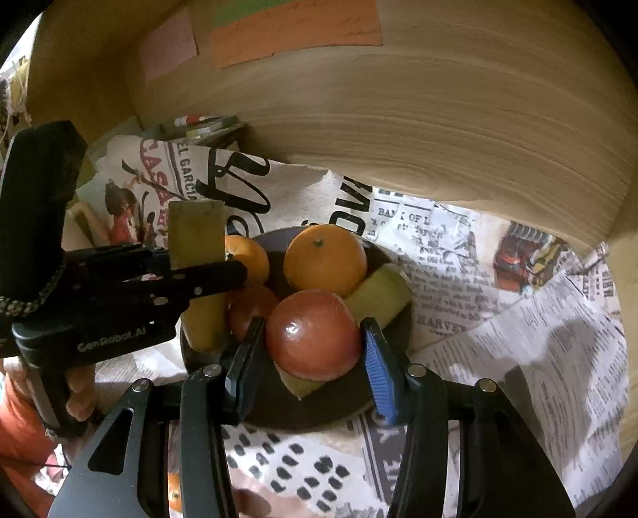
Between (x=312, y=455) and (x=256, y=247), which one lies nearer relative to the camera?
(x=312, y=455)

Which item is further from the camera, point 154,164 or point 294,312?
point 154,164

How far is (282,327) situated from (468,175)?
0.239 metres

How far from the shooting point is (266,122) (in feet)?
0.892

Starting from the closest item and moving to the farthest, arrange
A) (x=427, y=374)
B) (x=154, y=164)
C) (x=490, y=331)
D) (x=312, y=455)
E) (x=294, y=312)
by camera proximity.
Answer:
1. (x=427, y=374)
2. (x=294, y=312)
3. (x=312, y=455)
4. (x=490, y=331)
5. (x=154, y=164)

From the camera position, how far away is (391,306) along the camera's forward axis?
16.5 centimetres

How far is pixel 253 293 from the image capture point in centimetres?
17.0

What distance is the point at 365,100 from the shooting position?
20.5cm

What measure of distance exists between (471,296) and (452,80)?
20.6 cm

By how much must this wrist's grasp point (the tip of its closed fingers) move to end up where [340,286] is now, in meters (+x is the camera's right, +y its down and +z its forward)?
(0.019, -0.020, 0.046)

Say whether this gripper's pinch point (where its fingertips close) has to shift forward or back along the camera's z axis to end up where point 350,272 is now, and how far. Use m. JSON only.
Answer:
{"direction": "forward", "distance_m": 0.046}

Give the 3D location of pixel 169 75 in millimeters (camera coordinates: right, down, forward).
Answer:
(-224, -295, 249)

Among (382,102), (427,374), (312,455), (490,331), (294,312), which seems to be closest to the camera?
(427,374)

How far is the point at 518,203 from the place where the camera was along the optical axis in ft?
0.638

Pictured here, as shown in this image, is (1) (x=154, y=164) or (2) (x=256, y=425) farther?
(1) (x=154, y=164)

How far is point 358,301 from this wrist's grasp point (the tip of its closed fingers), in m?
0.049

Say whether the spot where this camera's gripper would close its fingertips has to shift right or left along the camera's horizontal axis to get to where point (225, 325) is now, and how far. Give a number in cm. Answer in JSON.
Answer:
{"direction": "left", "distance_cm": 6.4}

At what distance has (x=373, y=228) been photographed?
0.276 metres

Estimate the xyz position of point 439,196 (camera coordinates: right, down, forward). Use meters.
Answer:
(0.143, -0.076, 0.245)

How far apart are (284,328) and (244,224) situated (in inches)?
8.13

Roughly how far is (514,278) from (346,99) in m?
0.263

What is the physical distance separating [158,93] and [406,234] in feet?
1.473

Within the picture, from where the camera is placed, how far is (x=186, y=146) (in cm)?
21.1

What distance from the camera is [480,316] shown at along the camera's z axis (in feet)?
0.606

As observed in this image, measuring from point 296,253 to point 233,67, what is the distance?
254 millimetres

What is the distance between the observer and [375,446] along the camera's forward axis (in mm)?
128

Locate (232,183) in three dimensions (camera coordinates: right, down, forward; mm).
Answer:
(-86, -86, 244)
